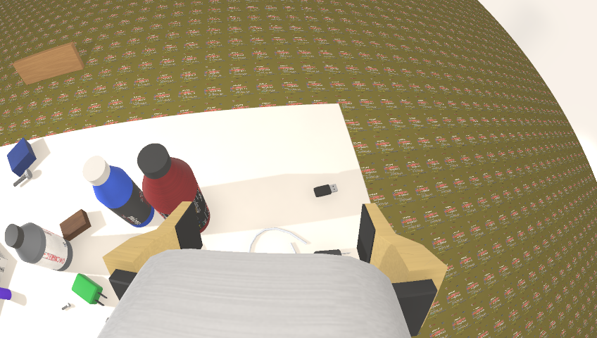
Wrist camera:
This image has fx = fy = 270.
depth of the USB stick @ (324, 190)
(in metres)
I'd say 0.422 metres.
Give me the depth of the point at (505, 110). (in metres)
I'd say 2.091 metres.
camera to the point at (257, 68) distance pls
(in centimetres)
It's roughly 172.3 centimetres from the lens.
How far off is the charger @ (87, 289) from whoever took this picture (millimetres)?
Roughly 278 millimetres.
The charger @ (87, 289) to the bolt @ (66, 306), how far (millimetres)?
Roughly 64 millimetres.
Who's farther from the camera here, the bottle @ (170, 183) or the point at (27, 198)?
The point at (27, 198) is the farther one.
